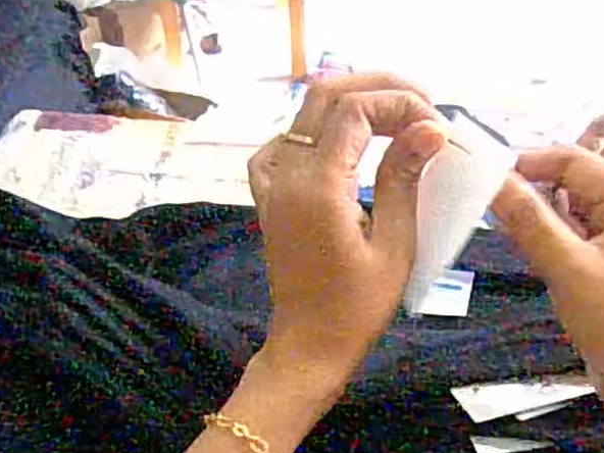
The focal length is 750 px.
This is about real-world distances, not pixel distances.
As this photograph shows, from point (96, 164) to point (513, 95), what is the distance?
969mm

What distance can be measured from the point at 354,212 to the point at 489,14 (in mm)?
1476

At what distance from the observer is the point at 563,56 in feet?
4.811

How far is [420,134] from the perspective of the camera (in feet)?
1.025

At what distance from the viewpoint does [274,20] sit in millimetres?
1698

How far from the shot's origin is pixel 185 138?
60.5 centimetres

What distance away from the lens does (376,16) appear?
5.285ft

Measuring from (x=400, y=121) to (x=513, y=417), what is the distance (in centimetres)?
15.3

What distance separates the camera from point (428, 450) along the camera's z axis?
1.183ft

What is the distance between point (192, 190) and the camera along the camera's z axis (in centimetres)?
58.1

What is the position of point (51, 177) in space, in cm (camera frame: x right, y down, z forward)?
(-19.6, -3.8, 58.4)

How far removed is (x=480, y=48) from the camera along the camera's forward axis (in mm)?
1512

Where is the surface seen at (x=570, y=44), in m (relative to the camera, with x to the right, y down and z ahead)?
(0.525, -0.352, 1.548)

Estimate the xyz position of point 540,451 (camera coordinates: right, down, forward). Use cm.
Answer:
(11.2, 10.7, 35.3)

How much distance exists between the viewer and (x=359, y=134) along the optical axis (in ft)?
1.018
